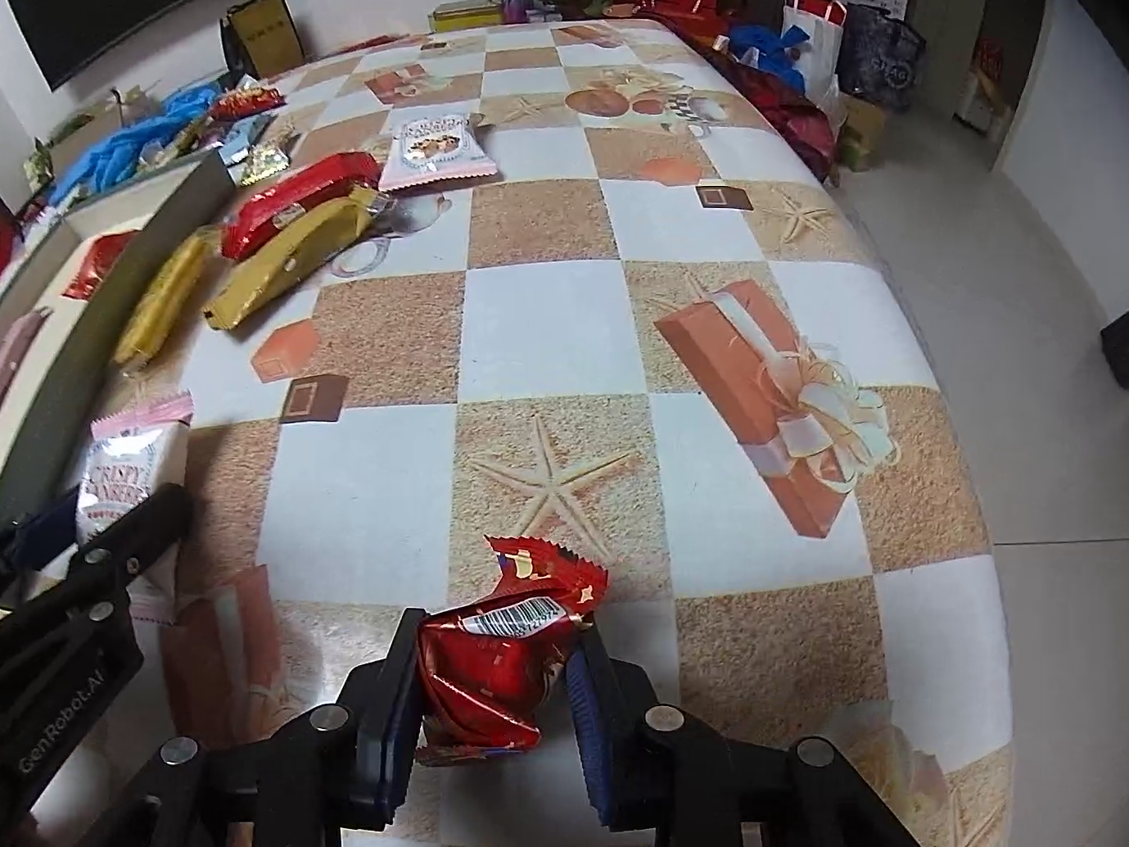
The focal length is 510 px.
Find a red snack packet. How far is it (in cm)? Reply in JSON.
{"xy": [494, 655], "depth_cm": 9.5}
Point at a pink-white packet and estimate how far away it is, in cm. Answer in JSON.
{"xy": [139, 445], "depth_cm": 14.6}
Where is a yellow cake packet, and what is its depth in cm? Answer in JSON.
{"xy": [326, 230], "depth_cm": 19.0}
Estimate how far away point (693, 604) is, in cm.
12.6
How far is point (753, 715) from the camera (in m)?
0.111
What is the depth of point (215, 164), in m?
0.227
